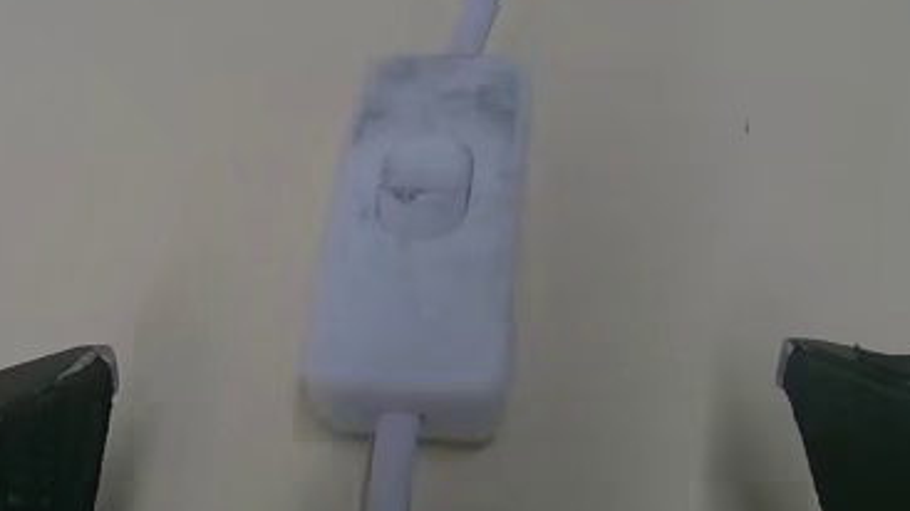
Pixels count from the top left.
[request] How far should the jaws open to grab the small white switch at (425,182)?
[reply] My estimate is 1.1 centimeters.
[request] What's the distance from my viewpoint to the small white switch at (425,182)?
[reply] The camera is 12.6 centimeters from the small white switch at (425,182).
